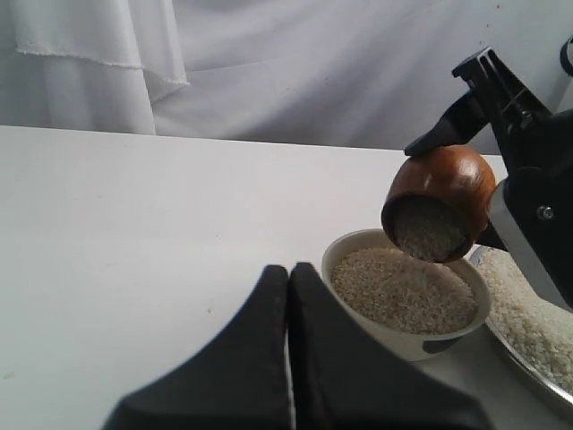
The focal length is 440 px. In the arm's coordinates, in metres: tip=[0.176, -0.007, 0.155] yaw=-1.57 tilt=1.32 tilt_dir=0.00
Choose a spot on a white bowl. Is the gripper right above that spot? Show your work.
White bowl: at (394, 338)
Going straight down, the gripper lands: below the picture
Offset right in the picture ≈ 0.081 m
Offset up in the picture ≈ 0.121 m
Picture right, in the arm's axes = (cos(yaw), sin(yaw)) = (cos(-1.57), sin(-1.57)) = (0.001, -1.000)
Picture up, in the arm's axes = (-sin(yaw), cos(yaw)) = (1.000, 0.001)
Move = offset right × picture right + offset up × picture up = 0.081 × (0.001, -1.000) + 0.121 × (1.000, 0.001) = (0.121, -0.081) m
New position = tip + move = (0.176, -0.007) + (0.121, -0.081) = (0.297, -0.088) m
Distance to move = √(0.121² + (-0.081)²) = 0.146 m
Lined up (within 0.02 m)? 0.146 ≥ 0.02, so no
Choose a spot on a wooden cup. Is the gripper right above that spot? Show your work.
Wooden cup: at (444, 183)
Going straight down, the gripper lands: below the picture
Offset right in the picture ≈ 0.102 m
Offset up in the picture ≈ 0.157 m
Picture right, in the arm's axes = (cos(yaw), sin(yaw)) = (cos(-1.57), sin(-1.57)) = (0.001, -1.000)
Picture up, in the arm's axes = (-sin(yaw), cos(yaw)) = (1.000, 0.001)
Move = offset right × picture right + offset up × picture up = 0.102 × (0.001, -1.000) + 0.157 × (1.000, 0.001) = (0.157, -0.102) m
New position = tip + move = (0.176, -0.007) + (0.157, -0.102) = (0.333, -0.109) m
Distance to move = √(0.157² + (-0.102)²) = 0.187 m
Lined up (within 0.02 m)? 0.187 ≥ 0.02, so no
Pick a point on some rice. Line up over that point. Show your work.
Rice: at (404, 292)
Going straight down, the gripper lands: below the picture
Offset right in the picture ≈ 0.103 m
Offset up in the picture ≈ 0.177 m
Picture right, in the arm's axes = (cos(yaw), sin(yaw)) = (cos(-1.57), sin(-1.57)) = (0.001, -1.000)
Picture up, in the arm's axes = (-sin(yaw), cos(yaw)) = (1.000, 0.001)
Move = offset right × picture right + offset up × picture up = 0.103 × (0.001, -1.000) + 0.177 × (1.000, 0.001) = (0.177, -0.103) m
New position = tip + move = (0.176, -0.007) + (0.177, -0.103) = (0.353, -0.110) m
Distance to move = √(0.177² + (-0.103)²) = 0.205 m
Lined up already (within 0.02 m)? 0.205 ≥ 0.02, so no
